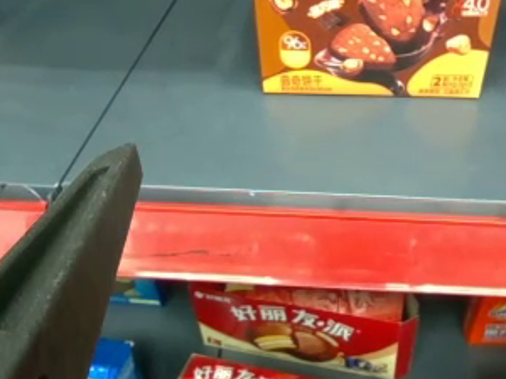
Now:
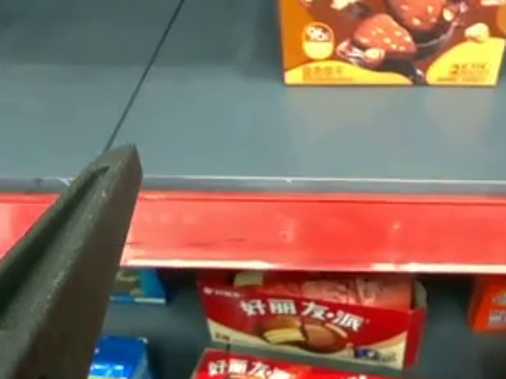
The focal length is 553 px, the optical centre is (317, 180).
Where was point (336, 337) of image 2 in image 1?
[327, 346]
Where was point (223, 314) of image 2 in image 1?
[214, 318]
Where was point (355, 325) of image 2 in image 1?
[345, 335]
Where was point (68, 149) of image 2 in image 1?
[37, 154]
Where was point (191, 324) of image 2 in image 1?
[182, 327]
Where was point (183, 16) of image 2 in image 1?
[170, 20]
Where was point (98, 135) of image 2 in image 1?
[69, 141]
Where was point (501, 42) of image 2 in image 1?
[484, 54]
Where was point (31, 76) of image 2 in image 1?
[11, 79]
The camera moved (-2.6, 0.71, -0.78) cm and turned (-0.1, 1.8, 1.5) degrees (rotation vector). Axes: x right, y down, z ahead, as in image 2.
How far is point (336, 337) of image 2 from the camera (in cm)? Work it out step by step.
In image 1: (327, 346)
Lens distortion: small
With the camera's turn undone = (327, 346) rotated by (0.1, -1.8, -1.5) degrees = (314, 345)
Disparity in x = 314 − 336 = -22 px
Pixels from centre = 314 − 317 = -3 px
Depth = (focal length × move right − pixels from centre × move ahead) / disparity = (553 × (-2.6) − (-3) × (-0.78)) / (-22) = (-1437.8 − 2.34) / (-22) = -1440.14 / (-22) = 65.5 cm
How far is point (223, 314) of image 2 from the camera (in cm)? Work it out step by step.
In image 1: (214, 318)
Lens distortion: small
With the camera's turn undone = (214, 318) rotated by (0.1, -1.8, -1.5) degrees = (200, 321)
Disparity in x = 200 − 223 = -23 px
Pixels from centre = 200 − 317 = -117 px
Depth = (focal length × move right − pixels from centre × move ahead) / disparity = (553 × (-2.6) − (-117) × (-0.78)) / (-23) = (-1437.8 − 91.26) / (-23) = -1529.06 / (-23) = 66.5 cm
